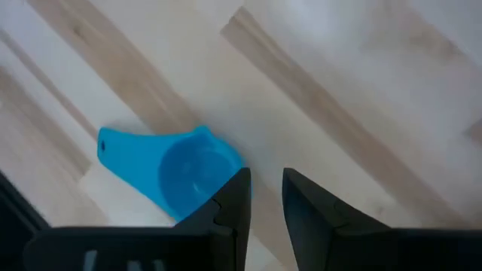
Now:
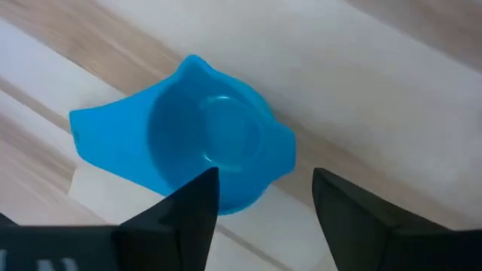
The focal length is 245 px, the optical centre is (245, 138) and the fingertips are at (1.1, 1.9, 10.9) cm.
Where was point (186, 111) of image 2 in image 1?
[189, 154]
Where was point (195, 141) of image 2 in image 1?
[190, 174]
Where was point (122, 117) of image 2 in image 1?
[146, 149]
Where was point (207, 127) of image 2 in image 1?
[201, 166]
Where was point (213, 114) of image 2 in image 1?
[207, 159]
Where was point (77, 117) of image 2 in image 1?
[108, 134]
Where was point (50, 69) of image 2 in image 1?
[96, 93]
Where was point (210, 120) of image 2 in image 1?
[204, 162]
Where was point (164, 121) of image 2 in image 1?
[174, 158]
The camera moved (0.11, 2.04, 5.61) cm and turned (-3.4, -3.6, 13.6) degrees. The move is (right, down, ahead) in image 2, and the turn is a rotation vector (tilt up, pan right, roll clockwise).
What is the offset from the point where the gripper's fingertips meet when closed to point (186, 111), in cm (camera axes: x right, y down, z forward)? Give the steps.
In image 1: (189, 154)
Lens distortion: small
With the camera's turn undone = (189, 154) rotated by (3.4, 3.6, -13.6) degrees = (209, 150)
Parallax in y = 150 − 111 = 39 px
Pixels from centre = 150 − 138 = 12 px
Depth = (focal length × move down − pixels from centre × move ahead) ÷ parallax = (245 × 2.04 − 12 × 5.61) ÷ 39 = (499.8 − 67.32) ÷ 39 = 432.48 ÷ 39 = 11.1 cm
Right of the camera = (x − centre x) × depth ÷ focal length = (186 − 245) × 11.1 ÷ 245 = -2.7 cm
Down from the camera = (y − centre y) × depth ÷ focal length = (111 − 138) × 11.1 ÷ 245 = -1.2 cm
From the fingertips = (right, down, depth) − fingertips = (-2.7, -1.2, 11.1) − (1.1, 1.9, 10.9) = (-3.8, -3.1, 0.2) cm
Would closing now pinch that exact spot? no
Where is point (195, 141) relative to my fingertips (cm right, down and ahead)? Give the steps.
In image 1: (190, 174)
Lens distortion: small
With the camera's turn undone = (190, 174) rotated by (3.4, 3.6, -13.6) degrees = (214, 169)
Parallax in y = 169 − 141 = 28 px
Pixels from centre = 169 − 138 = 31 px
Depth = (focal length × move down − pixels from centre × move ahead) ÷ parallax = (245 × 2.04 − 31 × 5.61) ÷ 28 = (499.8 − 173.91) ÷ 28 = 325.89 ÷ 28 = 11.6 cm
Right of the camera = (x − centre x) × depth ÷ focal length = (195 − 245) × 11.6 ÷ 245 = -2.4 cm
Down from the camera = (y − centre y) × depth ÷ focal length = (141 − 138) × 11.6 ÷ 245 = 0.1 cm
From the fingertips = (right, down, depth) − fingertips = (-2.4, 0.1, 11.6) − (1.1, 1.9, 10.9) = (-3.5, -1.8, 0.7) cm
Would closing now pinch that exact spot? maybe
